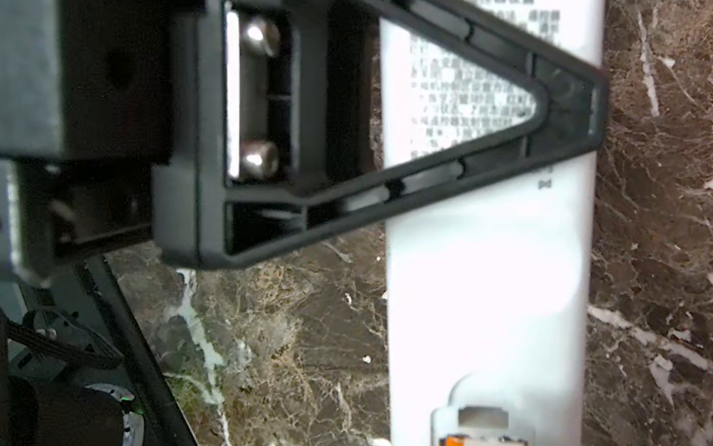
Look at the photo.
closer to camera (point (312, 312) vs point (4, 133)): point (4, 133)
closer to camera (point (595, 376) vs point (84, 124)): point (84, 124)
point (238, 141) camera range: 4 inches
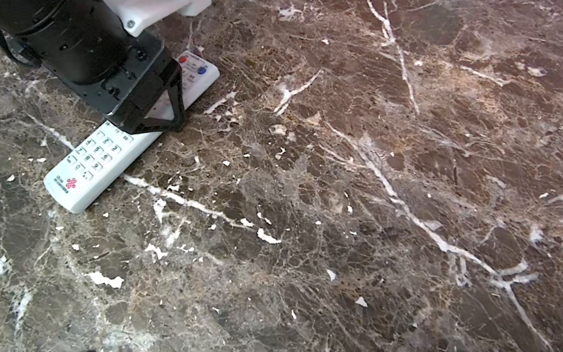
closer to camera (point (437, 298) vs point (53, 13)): point (53, 13)
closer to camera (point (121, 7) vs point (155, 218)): point (121, 7)
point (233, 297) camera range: 11 inches
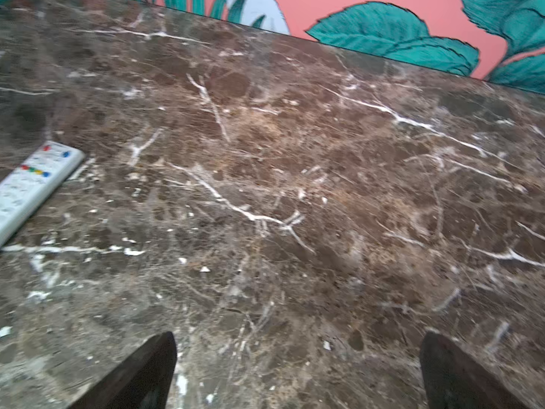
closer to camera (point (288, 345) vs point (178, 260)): point (288, 345)
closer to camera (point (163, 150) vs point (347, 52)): point (163, 150)
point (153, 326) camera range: 11 inches
